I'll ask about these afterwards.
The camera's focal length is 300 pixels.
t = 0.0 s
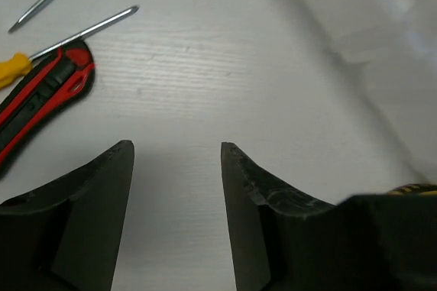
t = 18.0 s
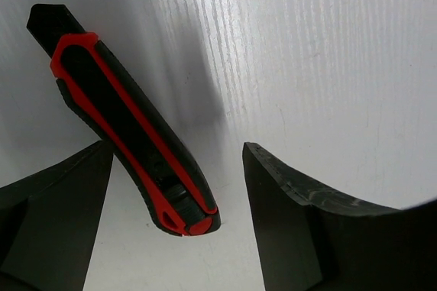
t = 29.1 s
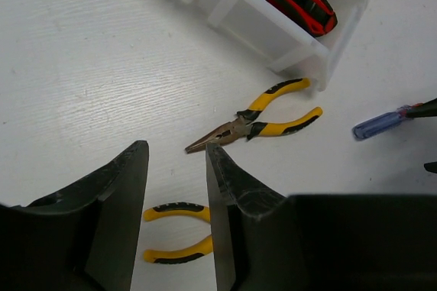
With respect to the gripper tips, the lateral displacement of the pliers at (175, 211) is 0.6 cm to the left.
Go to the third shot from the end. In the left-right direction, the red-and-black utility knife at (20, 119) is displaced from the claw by 11.7 cm to the left.
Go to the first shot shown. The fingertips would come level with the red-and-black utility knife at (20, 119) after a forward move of 5.3 cm.
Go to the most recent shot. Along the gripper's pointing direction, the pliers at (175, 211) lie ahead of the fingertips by 3.3 cm.
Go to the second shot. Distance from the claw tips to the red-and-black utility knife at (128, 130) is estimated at 2.5 cm.
